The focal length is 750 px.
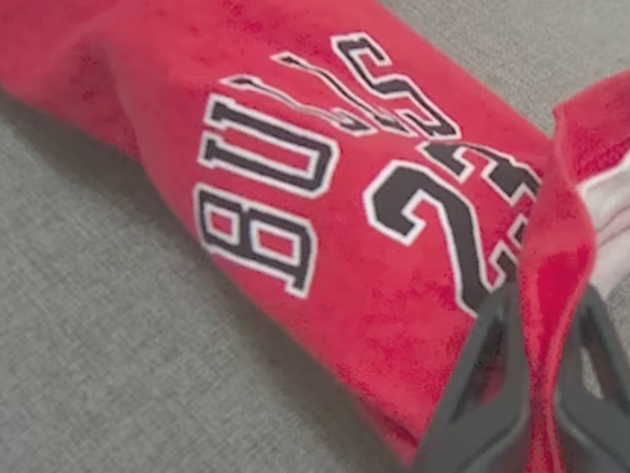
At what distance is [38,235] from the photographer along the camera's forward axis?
0.183m

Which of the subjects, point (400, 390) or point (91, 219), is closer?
point (400, 390)

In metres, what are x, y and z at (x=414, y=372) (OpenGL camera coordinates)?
(0.014, -0.019, -0.105)

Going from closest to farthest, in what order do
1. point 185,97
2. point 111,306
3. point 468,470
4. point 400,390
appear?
point 468,470, point 400,390, point 185,97, point 111,306

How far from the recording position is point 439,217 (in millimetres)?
113

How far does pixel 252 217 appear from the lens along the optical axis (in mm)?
123

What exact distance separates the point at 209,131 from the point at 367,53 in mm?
31

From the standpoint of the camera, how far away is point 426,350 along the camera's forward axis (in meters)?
0.105

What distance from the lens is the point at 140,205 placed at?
0.187 m

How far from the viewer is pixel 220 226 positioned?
127 millimetres

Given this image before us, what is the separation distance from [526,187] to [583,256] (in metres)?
0.030

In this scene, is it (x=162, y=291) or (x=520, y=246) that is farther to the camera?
(x=162, y=291)

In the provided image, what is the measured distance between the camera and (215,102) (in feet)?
0.430

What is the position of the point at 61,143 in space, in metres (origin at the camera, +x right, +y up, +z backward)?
(-0.058, 0.022, -0.202)

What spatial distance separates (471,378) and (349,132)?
0.053 m

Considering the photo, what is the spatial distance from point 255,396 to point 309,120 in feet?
0.190

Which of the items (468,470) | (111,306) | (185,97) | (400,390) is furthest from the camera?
(111,306)

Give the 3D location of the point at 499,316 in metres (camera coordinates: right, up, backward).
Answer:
(0.022, -0.010, -0.090)

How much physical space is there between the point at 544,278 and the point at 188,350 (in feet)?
0.286

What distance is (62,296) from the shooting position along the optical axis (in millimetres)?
172

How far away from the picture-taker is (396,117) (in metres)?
0.131

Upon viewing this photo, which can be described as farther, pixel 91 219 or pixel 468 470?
pixel 91 219

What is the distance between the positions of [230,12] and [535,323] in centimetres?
8.3
